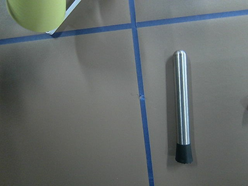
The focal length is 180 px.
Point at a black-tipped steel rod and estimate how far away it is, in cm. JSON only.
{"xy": [181, 104], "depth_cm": 33.3}
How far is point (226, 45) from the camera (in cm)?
33.9
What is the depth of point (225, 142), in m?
0.357
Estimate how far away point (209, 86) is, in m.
0.346
